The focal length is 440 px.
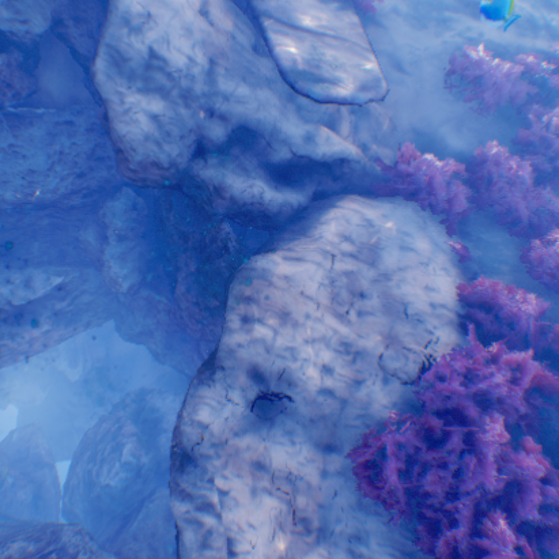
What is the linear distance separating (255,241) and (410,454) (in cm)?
495

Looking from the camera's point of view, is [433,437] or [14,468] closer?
[433,437]

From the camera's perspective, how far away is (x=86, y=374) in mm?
15317

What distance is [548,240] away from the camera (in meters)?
7.62

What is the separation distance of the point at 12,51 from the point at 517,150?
360 inches

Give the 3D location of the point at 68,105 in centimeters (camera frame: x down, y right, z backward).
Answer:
(-333, -402, -774)

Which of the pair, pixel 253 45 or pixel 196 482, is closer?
pixel 196 482

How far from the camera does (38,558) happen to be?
282 inches

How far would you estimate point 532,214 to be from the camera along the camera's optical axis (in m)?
7.83

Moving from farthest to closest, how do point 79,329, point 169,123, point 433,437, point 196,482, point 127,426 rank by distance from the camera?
point 127,426 > point 79,329 > point 169,123 > point 433,437 > point 196,482

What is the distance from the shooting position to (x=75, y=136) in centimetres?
791

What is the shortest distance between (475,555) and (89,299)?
9032 mm

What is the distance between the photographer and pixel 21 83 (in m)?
6.89

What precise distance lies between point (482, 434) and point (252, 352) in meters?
2.99

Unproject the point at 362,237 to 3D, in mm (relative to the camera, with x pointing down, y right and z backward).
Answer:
(-744, 1374, -7387)

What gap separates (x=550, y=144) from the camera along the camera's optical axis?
26.9 feet

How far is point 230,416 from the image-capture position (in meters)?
5.67

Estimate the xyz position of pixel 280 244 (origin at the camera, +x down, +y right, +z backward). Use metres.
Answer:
(-0.64, 0.00, -7.43)

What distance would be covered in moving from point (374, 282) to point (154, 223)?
522 cm

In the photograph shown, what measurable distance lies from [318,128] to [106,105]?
354cm

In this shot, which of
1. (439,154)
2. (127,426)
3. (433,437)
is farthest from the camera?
(127,426)

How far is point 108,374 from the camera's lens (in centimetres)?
1592
